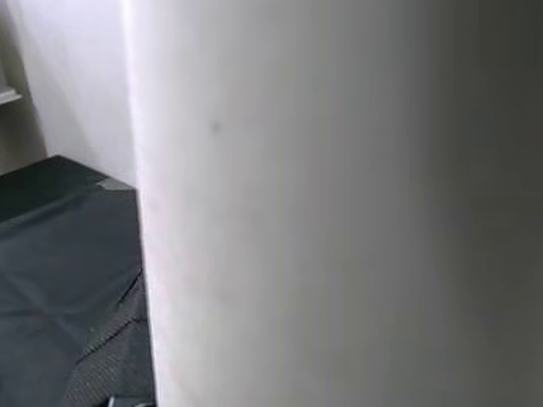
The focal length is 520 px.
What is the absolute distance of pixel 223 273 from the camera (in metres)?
0.05

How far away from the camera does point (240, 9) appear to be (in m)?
0.04

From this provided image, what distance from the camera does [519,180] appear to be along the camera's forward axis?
4.5 centimetres

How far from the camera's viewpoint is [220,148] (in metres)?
0.04

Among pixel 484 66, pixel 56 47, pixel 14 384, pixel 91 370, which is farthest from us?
pixel 56 47

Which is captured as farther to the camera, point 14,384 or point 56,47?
point 56,47

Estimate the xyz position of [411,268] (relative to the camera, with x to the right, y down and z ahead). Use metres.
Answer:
(0.012, 0.006, 0.047)

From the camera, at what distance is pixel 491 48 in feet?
0.13

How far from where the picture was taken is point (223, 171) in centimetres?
4.6

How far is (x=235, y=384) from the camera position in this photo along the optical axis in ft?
0.18

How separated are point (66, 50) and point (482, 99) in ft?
2.34

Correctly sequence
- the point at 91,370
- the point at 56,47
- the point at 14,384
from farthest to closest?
the point at 56,47
the point at 14,384
the point at 91,370

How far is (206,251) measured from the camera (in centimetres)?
5.0

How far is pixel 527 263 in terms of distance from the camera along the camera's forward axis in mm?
48

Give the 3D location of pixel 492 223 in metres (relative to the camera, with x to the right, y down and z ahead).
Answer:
(0.019, 0.002, 0.046)

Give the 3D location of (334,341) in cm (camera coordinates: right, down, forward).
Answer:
(0.6, 1.3, 5.0)

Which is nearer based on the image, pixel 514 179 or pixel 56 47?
pixel 514 179

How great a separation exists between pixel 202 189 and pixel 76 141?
0.74 m

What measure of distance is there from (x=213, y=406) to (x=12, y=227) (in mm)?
585

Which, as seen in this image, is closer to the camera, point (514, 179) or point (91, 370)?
point (514, 179)
